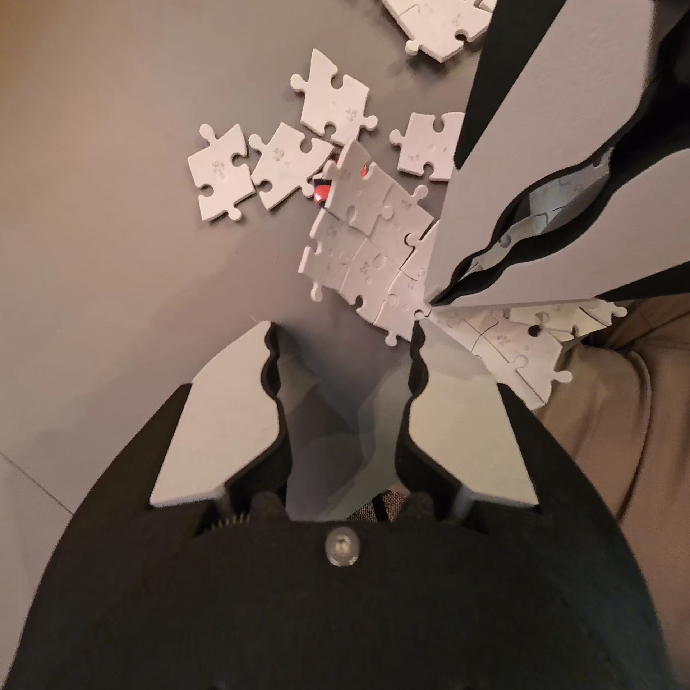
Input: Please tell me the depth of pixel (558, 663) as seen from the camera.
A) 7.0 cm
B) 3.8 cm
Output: B)
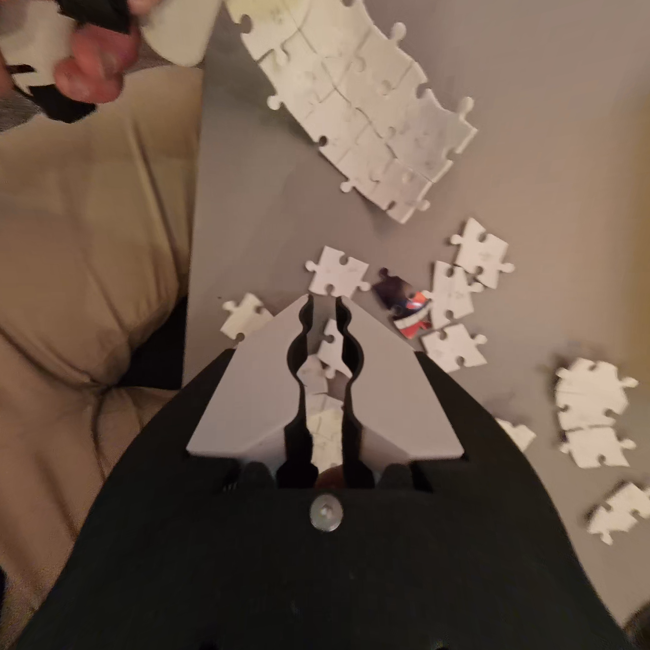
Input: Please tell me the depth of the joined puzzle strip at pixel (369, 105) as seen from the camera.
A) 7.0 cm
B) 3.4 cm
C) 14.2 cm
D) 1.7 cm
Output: C)
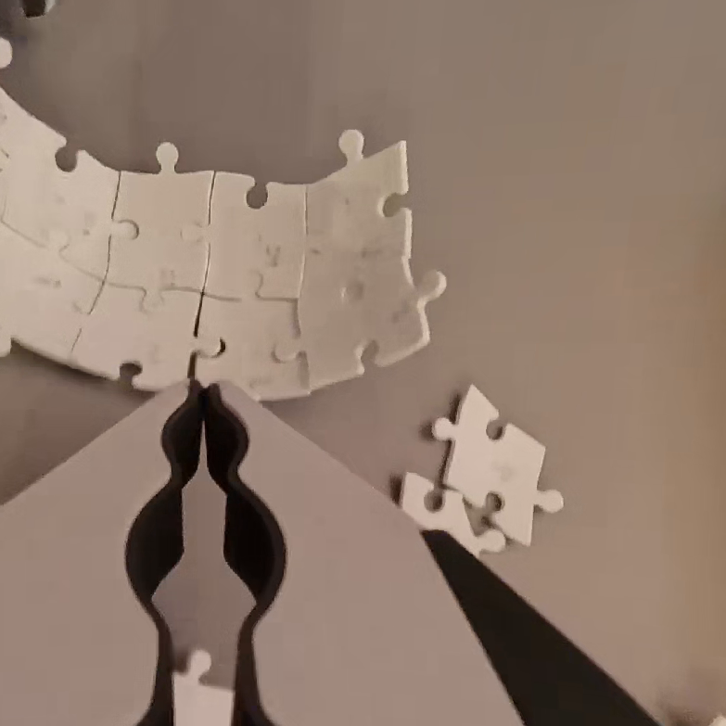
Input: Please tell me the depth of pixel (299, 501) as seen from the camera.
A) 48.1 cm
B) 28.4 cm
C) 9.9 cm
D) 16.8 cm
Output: C)
